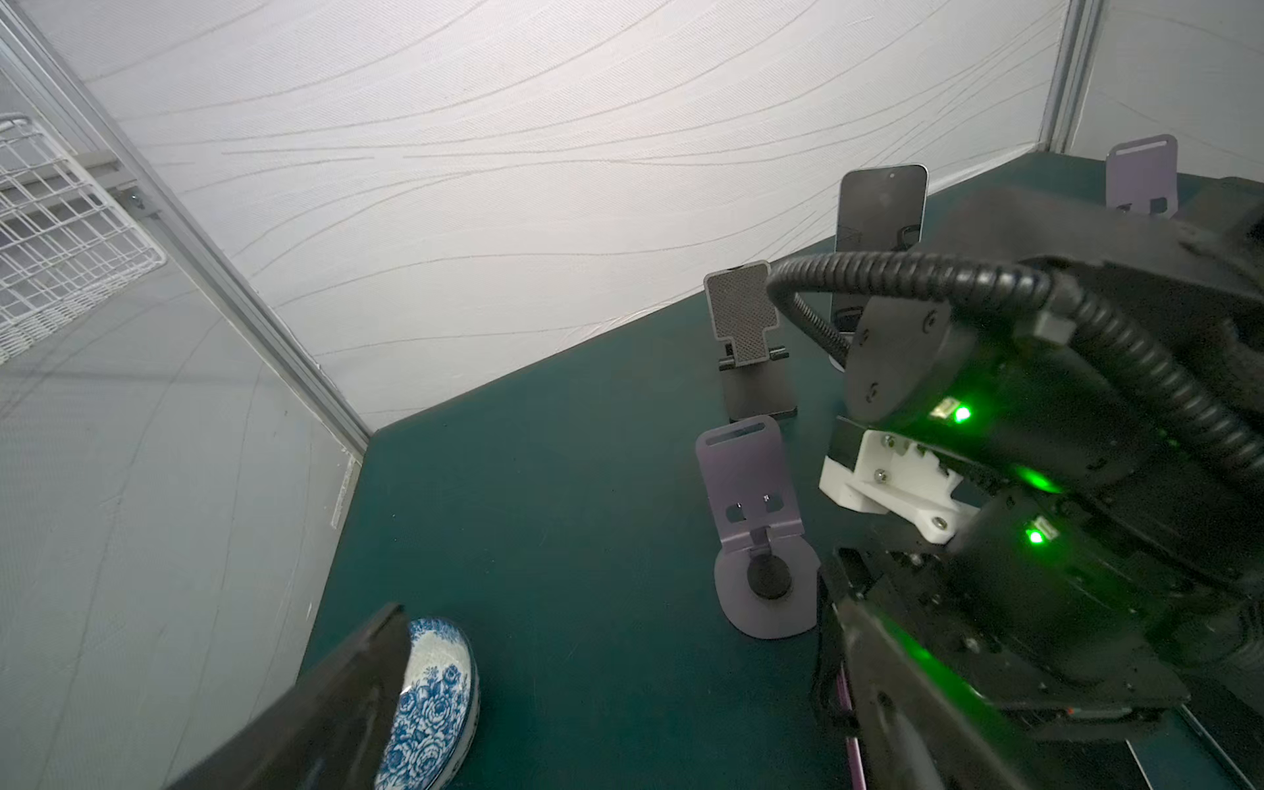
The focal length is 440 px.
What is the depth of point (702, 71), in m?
0.558
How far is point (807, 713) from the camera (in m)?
0.280
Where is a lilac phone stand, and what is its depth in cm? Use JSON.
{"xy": [765, 563], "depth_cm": 34.9}
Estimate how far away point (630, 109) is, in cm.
56.1
